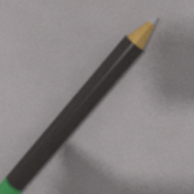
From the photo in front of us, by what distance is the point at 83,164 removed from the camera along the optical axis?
0.187 m

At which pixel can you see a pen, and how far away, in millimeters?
(74, 112), 169 millimeters

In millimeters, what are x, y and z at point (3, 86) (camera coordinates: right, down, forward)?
(-37, -4, 173)

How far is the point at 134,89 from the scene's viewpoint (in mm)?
177

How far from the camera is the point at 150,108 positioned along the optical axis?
0.592 feet

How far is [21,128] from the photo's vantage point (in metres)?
0.180

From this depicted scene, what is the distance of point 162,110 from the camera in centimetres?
18.1

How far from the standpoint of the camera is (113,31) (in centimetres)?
16.8

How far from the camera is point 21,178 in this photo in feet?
0.583

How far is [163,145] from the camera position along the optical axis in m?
0.187
